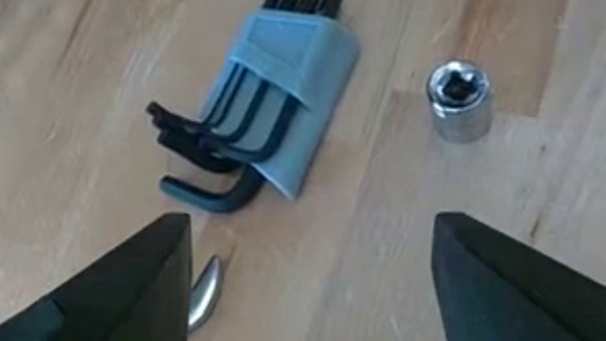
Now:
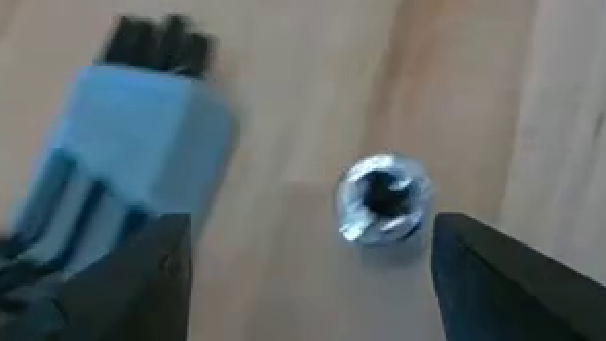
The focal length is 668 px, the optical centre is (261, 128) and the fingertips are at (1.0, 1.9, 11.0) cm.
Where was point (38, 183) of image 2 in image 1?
[220, 85]
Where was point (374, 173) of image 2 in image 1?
[454, 72]
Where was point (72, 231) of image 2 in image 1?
[246, 115]
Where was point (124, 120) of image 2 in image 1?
[282, 43]
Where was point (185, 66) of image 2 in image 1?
[324, 11]
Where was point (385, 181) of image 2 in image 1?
[461, 75]
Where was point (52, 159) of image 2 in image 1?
[230, 70]
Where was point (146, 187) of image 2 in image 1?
[297, 87]
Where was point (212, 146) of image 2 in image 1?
[342, 62]
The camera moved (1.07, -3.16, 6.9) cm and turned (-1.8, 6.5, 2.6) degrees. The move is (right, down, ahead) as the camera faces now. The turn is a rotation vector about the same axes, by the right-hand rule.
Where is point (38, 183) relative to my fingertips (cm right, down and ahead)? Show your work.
Match in image 1: (220, 85)
Lens distortion: small
Without the rotation = (220, 85) rotated by (1.8, -6.5, -2.6) degrees = (140, 67)
Shift in y = 67 − 183 = -116 px
Pixels from centre = 67 − 128 = -61 px
Depth = (focal length × move down − pixels from centre × move ahead) / shift = (668 × (-3.16) − (-61) × 6.9) / (-116) = (-2110.88 − (-420.9)) / (-116) = -1689.98 / (-116) = 14.6 cm
Right of the camera = (x − centre x) × depth / focal length = (38 − 261) × 14.6 / 668 = -4.9 cm
Down from the camera = (y − centre y) × depth / focal length = (183 − 128) × 14.6 / 668 = 1.2 cm
From the fingertips = (right, down, depth) − fingertips = (-4.9, 1.2, 14.6) − (1.0, 1.9, 11.0) = (-5.9, -0.7, 3.6) cm
Between the fingers? no
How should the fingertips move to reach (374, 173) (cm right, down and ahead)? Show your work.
Match in image 1: (454, 72)
Lens distortion: small
Without the rotation = (454, 72) rotated by (1.8, -6.5, -2.6) degrees = (372, 46)
Shift in y = 46 − 173 = -127 px
Pixels from centre = 46 − 128 = -82 px
Depth = (focal length × move down − pixels from centre × move ahead) / shift = (668 × (-3.16) − (-82) × 6.9) / (-127) = (-2110.88 − (-565.8)) / (-127) = -1545.08 / (-127) = 12.2 cm
Right of the camera = (x − centre x) × depth / focal length = (374 − 261) × 12.2 / 668 = 2.1 cm
Down from the camera = (y − centre y) × depth / focal length = (173 − 128) × 12.2 / 668 = 0.8 cm
From the fingertips = (right, down, depth) − fingertips = (2.1, 0.8, 12.2) − (1.0, 1.9, 11.0) = (1.1, -1.1, 1.2) cm
Between the fingers? maybe
